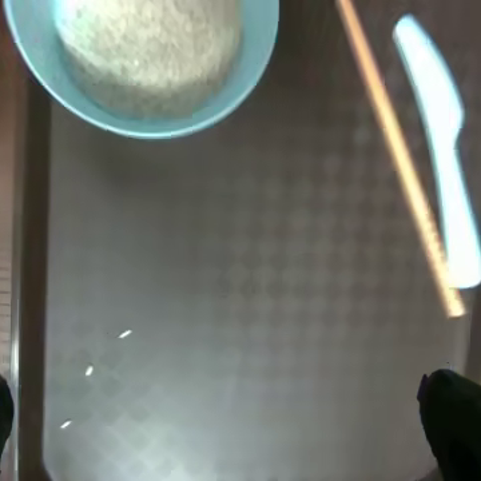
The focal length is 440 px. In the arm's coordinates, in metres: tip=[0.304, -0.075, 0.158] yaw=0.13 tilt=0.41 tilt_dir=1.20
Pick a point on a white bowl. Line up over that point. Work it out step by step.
White bowl: at (142, 54)
Going straight down, the gripper lands at: (158, 274)
Error right in the image ≈ -0.009 m
Error up in the image ≈ 0.118 m
Image right, in the arm's axes = (cos(yaw), sin(yaw)) = (cos(0.13), sin(0.13)) = (0.992, 0.130)
Image up, in the arm's axes = (-sin(yaw), cos(yaw)) = (-0.130, 0.992)
Move = error right × image right + error up × image up = -0.009 × (0.992, 0.130) + 0.118 × (-0.130, 0.992) = (-0.024, 0.116) m
Target = tip + move = (0.304, -0.075) + (-0.024, 0.116) = (0.280, 0.041) m
Distance to move = √((-0.024)² + 0.116²) = 0.118 m
Lined up to begin with (within 0.02 m)? 0.118 ≥ 0.02, so no
